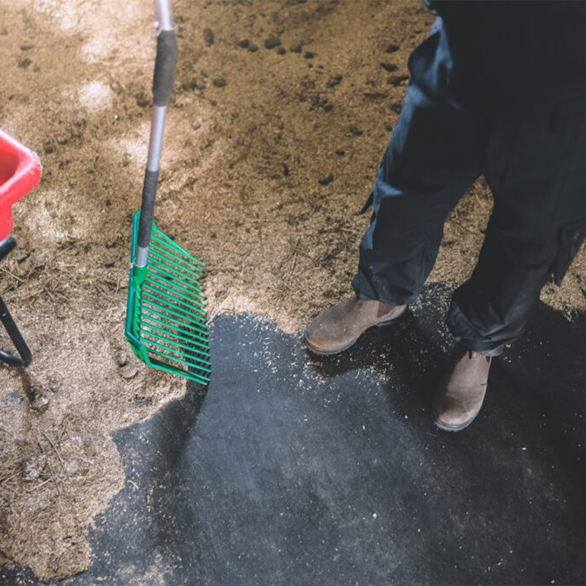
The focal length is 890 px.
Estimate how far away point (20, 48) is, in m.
2.78
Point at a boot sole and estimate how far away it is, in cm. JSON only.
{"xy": [352, 342], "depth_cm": 211.5}
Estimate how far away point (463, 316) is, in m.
1.91
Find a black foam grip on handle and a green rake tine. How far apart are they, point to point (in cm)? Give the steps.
Black foam grip on handle: at (147, 208), depth ≈ 171.6 cm
Green rake tine: at (179, 351), depth ≈ 211.5 cm
Difference across the image ≈ 30.3 cm
Depth difference = 211.5 - 171.6 = 39.9 cm
Straight-line distance = √(difference across the image² + depth difference²) = √(30.3² + 39.9²) = 50.1 cm
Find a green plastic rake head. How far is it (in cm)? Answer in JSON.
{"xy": [167, 309], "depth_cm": 218.9}
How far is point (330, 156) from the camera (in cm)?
247.3
